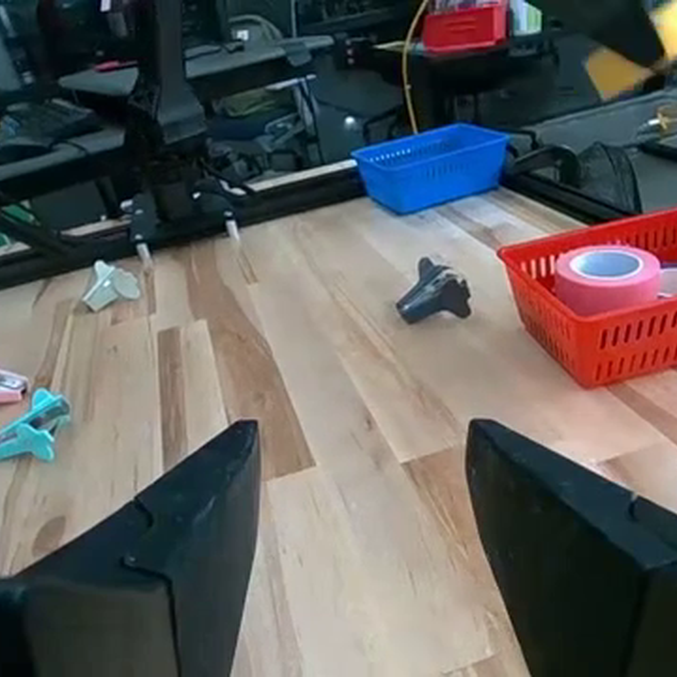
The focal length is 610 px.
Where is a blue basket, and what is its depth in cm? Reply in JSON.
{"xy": [429, 168], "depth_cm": 65.8}
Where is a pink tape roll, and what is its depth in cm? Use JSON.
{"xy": [606, 275], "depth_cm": 38.4}
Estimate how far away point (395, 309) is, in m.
0.495
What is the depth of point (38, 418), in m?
0.415
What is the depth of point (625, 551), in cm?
6.2
